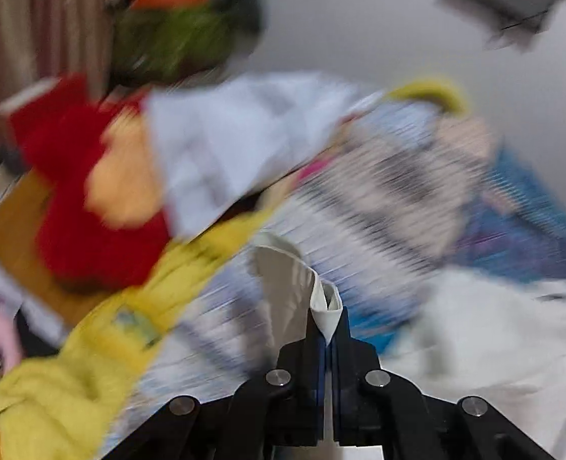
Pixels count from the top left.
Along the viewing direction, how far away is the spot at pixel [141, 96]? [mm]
368
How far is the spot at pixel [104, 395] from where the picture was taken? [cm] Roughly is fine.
18
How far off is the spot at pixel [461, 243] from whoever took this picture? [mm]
405
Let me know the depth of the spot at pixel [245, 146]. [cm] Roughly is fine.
42
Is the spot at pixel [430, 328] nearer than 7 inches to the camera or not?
No
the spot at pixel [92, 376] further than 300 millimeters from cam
No
